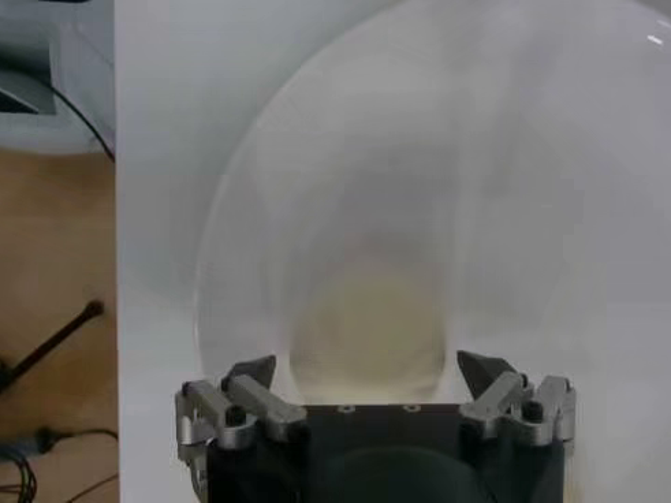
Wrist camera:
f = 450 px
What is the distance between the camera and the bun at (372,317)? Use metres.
Somewhere near 0.238 metres.
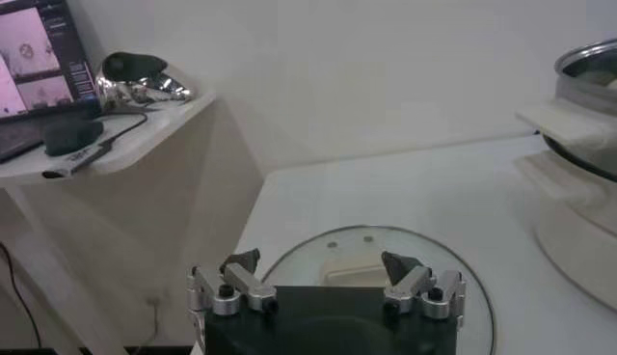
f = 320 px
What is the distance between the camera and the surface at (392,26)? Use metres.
Somewhere near 0.594 metres.
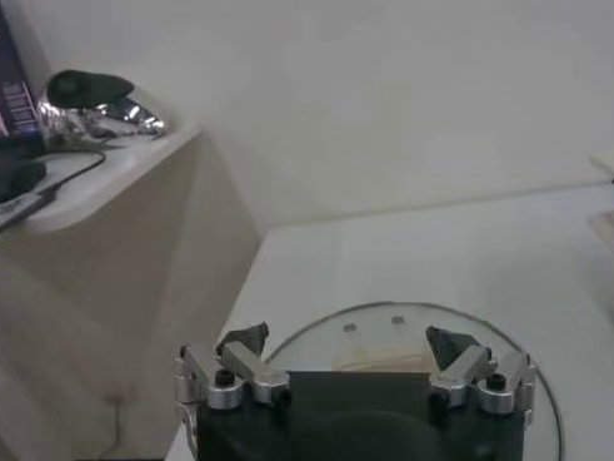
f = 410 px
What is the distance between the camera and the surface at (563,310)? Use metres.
Somewhere near 0.423 metres.
